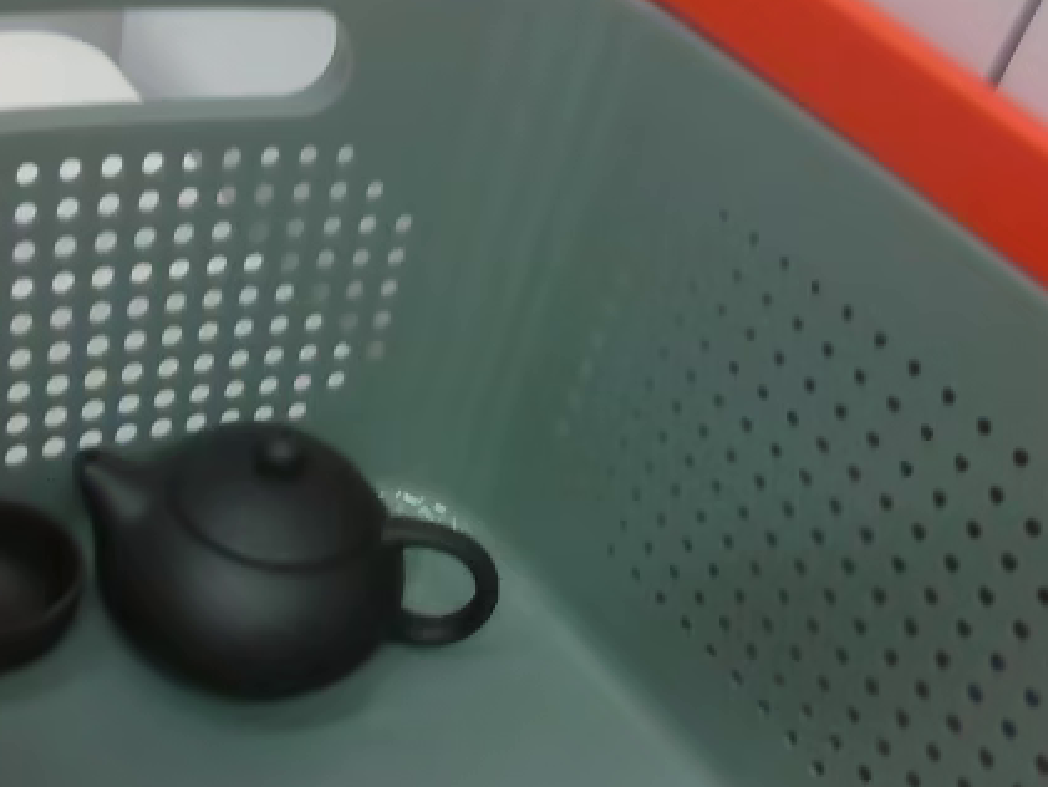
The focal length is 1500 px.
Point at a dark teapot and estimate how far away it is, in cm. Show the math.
Location: (247, 549)
Edges: (100, 589), (445, 528)
Span in pixels = √((445 - 100)² + (589 - 528)²) = 350 px
Real span ≈ 9.5 cm
Distance = focal length · real span / span in pixels = 1500 · 9.5 / 350 = 40.7 cm
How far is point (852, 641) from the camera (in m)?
0.367
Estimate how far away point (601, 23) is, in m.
0.379
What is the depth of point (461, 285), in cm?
42.6
